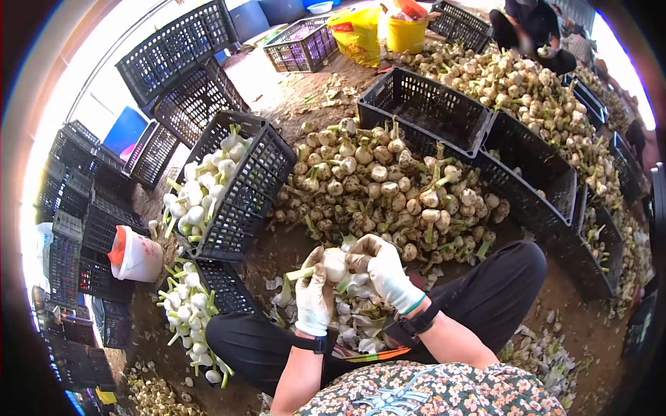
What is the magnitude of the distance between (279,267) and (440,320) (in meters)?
0.636

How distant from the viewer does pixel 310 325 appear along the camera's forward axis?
0.336m

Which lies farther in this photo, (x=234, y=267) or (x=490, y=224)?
(x=234, y=267)

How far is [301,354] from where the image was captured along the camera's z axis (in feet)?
1.052

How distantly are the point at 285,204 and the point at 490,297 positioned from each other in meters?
0.703

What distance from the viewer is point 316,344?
336 mm

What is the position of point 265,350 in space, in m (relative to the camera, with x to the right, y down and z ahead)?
(-0.154, 0.268, 0.351)

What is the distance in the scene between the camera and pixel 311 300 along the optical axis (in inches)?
13.37

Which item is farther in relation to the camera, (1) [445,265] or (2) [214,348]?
(1) [445,265]

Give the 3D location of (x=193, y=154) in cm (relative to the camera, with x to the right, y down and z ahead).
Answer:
(-51.9, -22.2, 59.3)

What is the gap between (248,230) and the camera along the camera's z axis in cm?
65.7

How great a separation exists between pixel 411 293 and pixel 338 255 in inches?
5.61

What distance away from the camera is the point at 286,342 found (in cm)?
35.5

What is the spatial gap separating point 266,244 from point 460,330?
711mm

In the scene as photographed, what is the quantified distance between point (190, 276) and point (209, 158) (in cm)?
38.7

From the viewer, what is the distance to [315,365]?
0.323 metres

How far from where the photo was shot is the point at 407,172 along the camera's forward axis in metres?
0.638

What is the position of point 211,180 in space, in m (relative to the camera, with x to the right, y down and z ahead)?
(-0.405, -0.115, 0.568)

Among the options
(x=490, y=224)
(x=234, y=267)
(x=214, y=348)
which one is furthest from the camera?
(x=234, y=267)

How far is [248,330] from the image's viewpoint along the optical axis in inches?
14.21

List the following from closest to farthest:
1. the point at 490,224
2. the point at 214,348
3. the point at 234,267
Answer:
1. the point at 214,348
2. the point at 490,224
3. the point at 234,267

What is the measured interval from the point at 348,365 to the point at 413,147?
703mm

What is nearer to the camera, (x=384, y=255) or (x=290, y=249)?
(x=384, y=255)
